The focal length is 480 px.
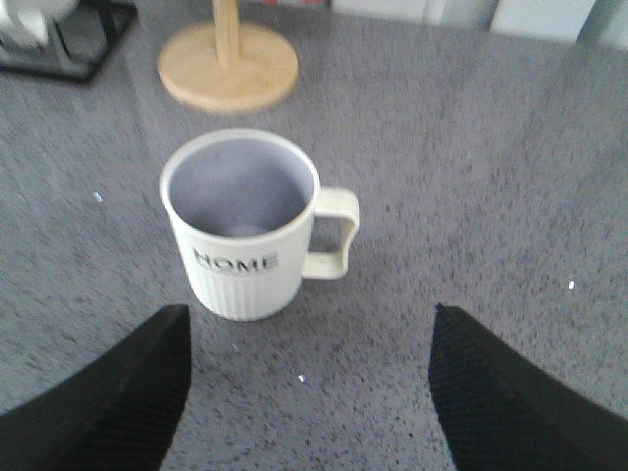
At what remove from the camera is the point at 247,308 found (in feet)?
0.985

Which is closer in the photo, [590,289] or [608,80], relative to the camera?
[590,289]

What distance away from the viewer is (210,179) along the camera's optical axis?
0.295 metres

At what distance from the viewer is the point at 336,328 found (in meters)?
0.321

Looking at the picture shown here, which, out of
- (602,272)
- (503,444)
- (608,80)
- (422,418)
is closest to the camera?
(503,444)

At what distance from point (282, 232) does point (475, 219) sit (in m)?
0.202

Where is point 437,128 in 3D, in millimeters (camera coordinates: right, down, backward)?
(116, -88, -446)

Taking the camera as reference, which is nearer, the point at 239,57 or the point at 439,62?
the point at 239,57

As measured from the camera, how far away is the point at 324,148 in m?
0.419

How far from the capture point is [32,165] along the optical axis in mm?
385

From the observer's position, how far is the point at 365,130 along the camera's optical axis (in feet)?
1.434

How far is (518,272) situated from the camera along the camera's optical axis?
358 mm

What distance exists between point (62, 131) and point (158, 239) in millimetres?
144

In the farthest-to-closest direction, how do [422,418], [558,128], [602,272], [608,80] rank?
[608,80] → [558,128] → [602,272] → [422,418]

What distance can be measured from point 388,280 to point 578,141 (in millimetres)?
245

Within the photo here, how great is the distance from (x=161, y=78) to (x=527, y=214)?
0.347 metres

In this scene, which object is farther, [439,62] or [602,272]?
[439,62]

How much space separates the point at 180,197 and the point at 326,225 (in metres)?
0.131

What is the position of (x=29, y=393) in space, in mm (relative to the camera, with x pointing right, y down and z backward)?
(-163, 98, -282)

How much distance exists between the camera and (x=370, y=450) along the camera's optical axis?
27.6 centimetres

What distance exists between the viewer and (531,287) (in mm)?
351

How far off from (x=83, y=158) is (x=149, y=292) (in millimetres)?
142

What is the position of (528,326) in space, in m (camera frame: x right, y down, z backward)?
(0.148, 0.070, -0.332)
